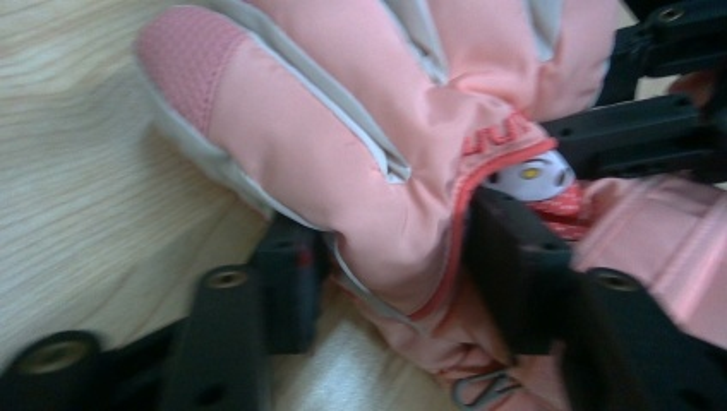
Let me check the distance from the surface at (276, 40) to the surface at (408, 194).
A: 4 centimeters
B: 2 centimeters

A

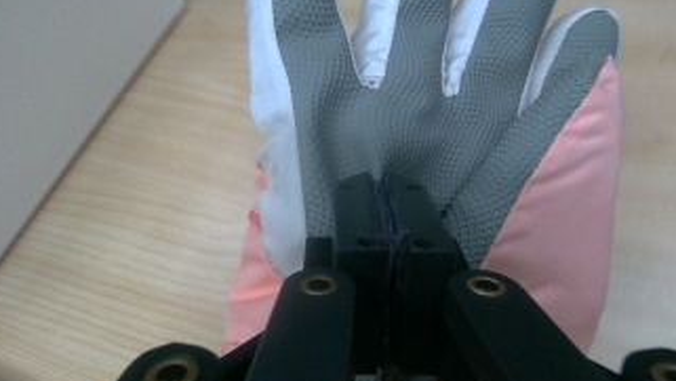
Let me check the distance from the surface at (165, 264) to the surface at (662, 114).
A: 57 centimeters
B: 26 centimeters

B

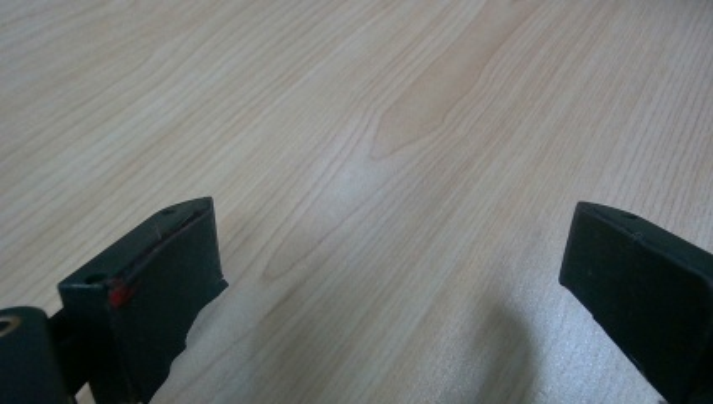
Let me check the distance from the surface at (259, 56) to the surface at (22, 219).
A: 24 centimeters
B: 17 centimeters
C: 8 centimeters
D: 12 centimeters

D

